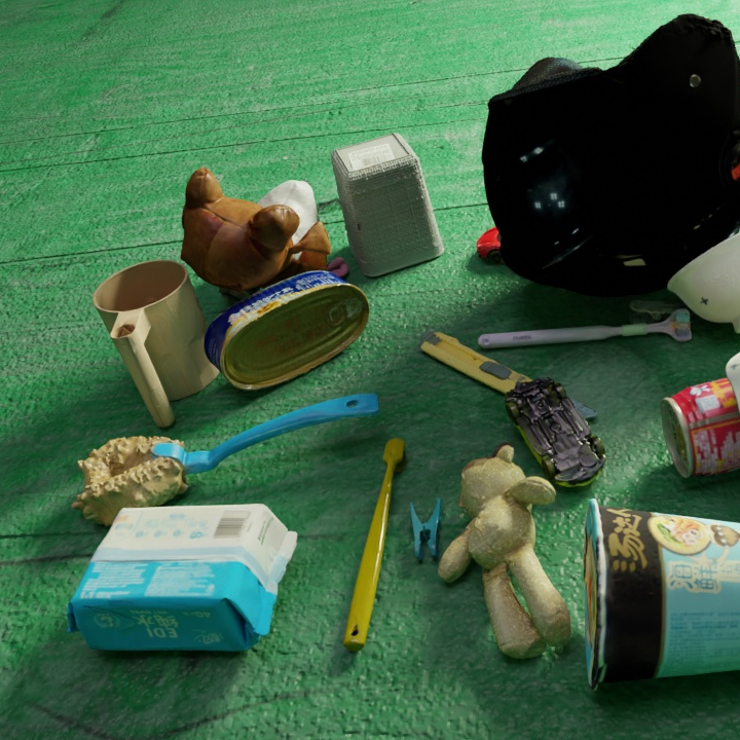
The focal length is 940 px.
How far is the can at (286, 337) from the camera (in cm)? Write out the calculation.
Edge pixels: (216, 367), (361, 290)
True span across the view ~ 15.0 cm
Apparent span = sqrt((361 - 216)**2 + (367 - 290)**2) = 164 px
Depth = focal length * true span / apparent span = 940 * 15.0 / 164 = 86.0 cm
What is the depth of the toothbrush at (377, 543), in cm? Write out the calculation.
Edge pixels: (397, 437), (351, 651)
True span across the view ~ 15.9 cm
Apparent span = sqrt((397 - 351)**2 + (651 - 437)**2) = 219 px
Depth = focal length * true span / apparent span = 940 * 15.9 / 219 = 68.2 cm
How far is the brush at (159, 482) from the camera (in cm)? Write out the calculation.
Edge pixels: (76, 509), (373, 393)
True span across the view ~ 25.6 cm
Apparent span = sqrt((373 - 76)**2 + (509 - 393)**2) = 319 px
Depth = focal length * true span / apparent span = 940 * 25.6 / 319 = 75.4 cm
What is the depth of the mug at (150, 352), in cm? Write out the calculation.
Edge pixels: (104, 280), (174, 422)
True span across the view ~ 14.1 cm
Apparent span = sqrt((174 - 104)**2 + (422 - 280)**2) = 158 px
Depth = focal length * true span / apparent span = 940 * 14.1 / 158 = 83.9 cm
